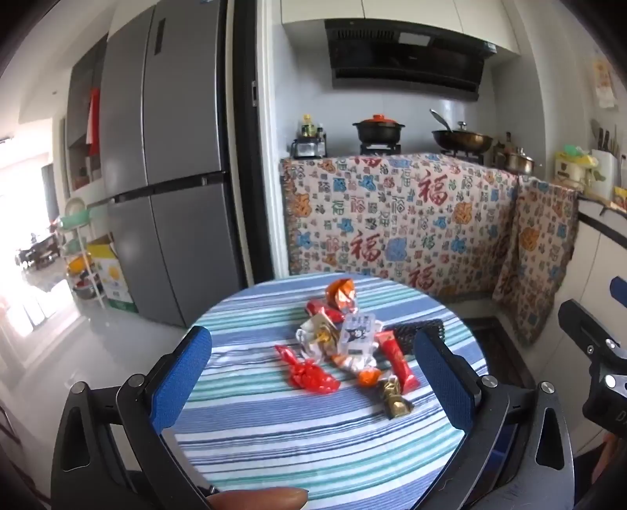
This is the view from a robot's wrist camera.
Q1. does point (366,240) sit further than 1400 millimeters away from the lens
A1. No

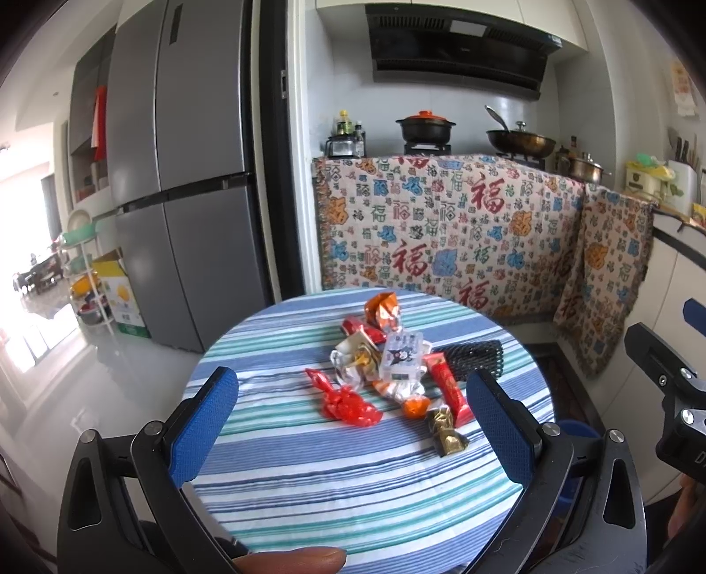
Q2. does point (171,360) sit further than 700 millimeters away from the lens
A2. Yes

